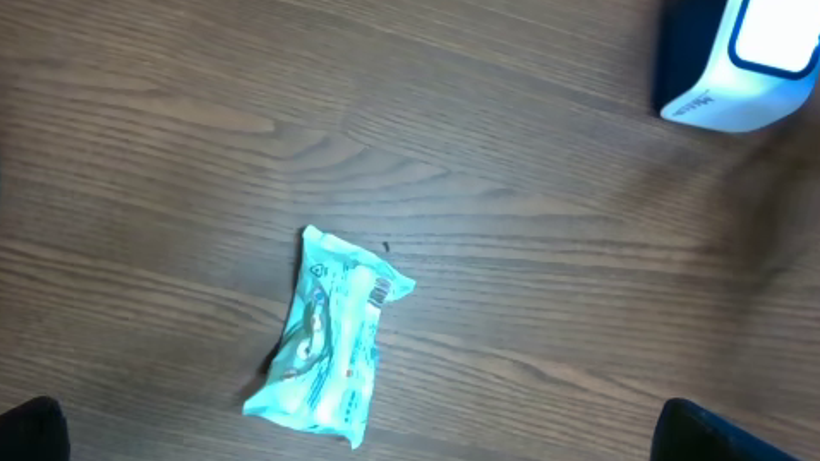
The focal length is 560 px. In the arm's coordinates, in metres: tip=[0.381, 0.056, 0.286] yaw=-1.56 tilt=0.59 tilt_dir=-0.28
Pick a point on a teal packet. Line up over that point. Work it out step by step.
Teal packet: at (311, 400)
Where the gripper would land: (268, 326)
Gap right in the image: about 0.027 m
Gap up in the image: about -0.043 m
Image right, in the arm's axes = (cos(yaw), sin(yaw)) = (cos(-1.56), sin(-1.56)) = (0.011, -1.000)
Image up, in the arm's axes = (-sin(yaw), cos(yaw)) = (1.000, 0.011)
Move = gap right * image right + gap up * image up = 0.027 * (0.011, -1.000) + (-0.043) * (1.000, 0.011) = (-0.043, -0.027) m
Goal = tip + move = (0.381, 0.056) + (-0.043, -0.027) = (0.338, 0.029) m
Length of the move = sqrt((-0.043)^2 + (-0.027)^2) = 0.051 m
Lined up to begin with (within 0.02 m)? 0.051 >= 0.02, so no
